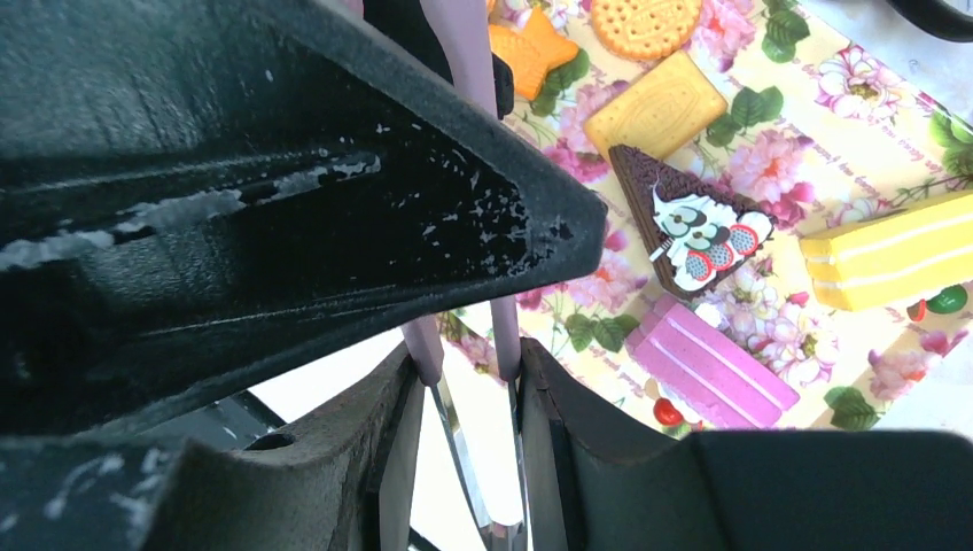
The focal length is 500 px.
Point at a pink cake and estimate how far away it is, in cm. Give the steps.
Pixel: (687, 355)
Endpoints: (686, 403), (732, 343)
Apparent size = sqrt((732 - 686)^2 + (403 - 343)^2) = 76 px
Physical size: about 3.2 cm
Distance = focal length * physical size / apparent size = 500 * 3.2 / 76 = 21.1 cm
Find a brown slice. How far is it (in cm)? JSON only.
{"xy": [639, 171], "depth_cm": 19.7}
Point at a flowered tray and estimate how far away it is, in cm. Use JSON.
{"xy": [832, 144], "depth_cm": 22.0}
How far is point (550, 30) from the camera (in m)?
0.226
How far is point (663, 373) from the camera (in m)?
0.214
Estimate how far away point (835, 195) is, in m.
0.221
